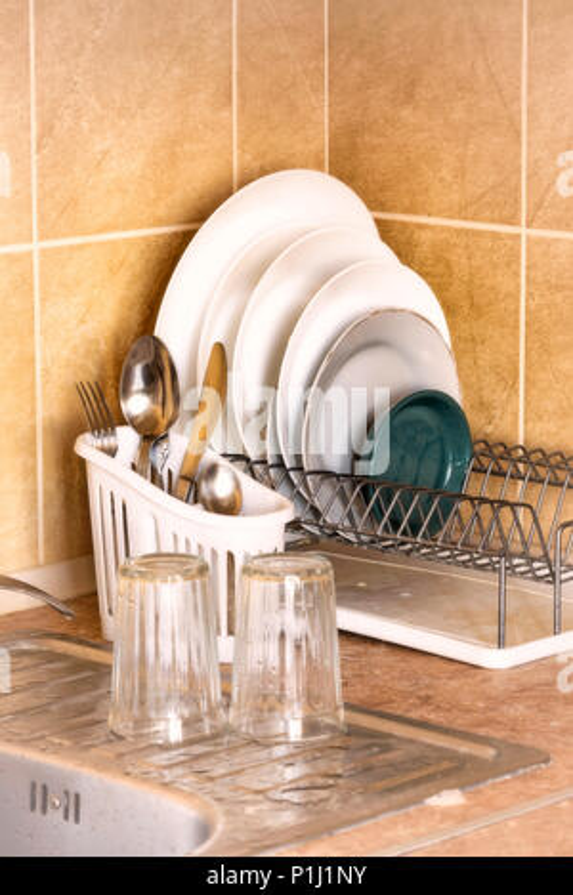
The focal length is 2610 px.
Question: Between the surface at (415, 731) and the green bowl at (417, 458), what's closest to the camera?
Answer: The surface at (415, 731).

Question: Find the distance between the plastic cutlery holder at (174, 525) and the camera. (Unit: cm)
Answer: 198.1cm.

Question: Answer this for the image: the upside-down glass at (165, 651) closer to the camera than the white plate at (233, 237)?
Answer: Yes.

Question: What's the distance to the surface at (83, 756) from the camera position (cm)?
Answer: 179.3cm.

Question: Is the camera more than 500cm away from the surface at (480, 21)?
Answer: No.

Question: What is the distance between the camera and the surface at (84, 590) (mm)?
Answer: 2182mm.

